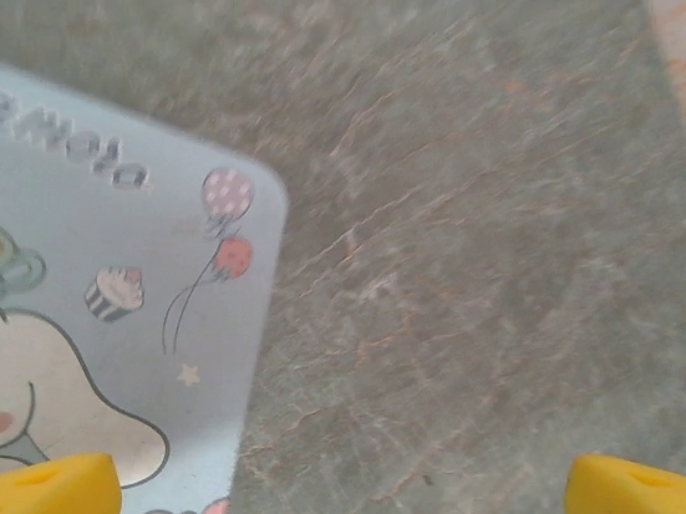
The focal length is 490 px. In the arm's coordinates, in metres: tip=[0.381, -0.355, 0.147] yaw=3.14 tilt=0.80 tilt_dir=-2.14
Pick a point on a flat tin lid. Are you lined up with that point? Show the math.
Flat tin lid: pixel (81, 283)
Where the gripper would land if lowered vertically: (250, 451)
Error right in the image ≈ -0.048 m
Error up in the image ≈ 0.046 m
Image right, in the arm's axes = (cos(yaw), sin(yaw)) = (cos(3.14), sin(3.14)) = (-1.000, 0.002)
Image up, in the arm's axes = (-sin(yaw), cos(yaw)) = (-0.002, -1.000)
Move = error right * image right + error up * image up = -0.048 * (-1.000, 0.002) + 0.046 * (-0.002, -1.000) = (0.048, -0.046) m
New position = tip + move = (0.381, -0.355) + (0.048, -0.046) = (0.429, -0.401) m
Length of the move = sqrt(0.048^2 + (-0.046)^2) = 0.066 m
Lined up (within 0.02 m)? 0.066 >= 0.02, so no
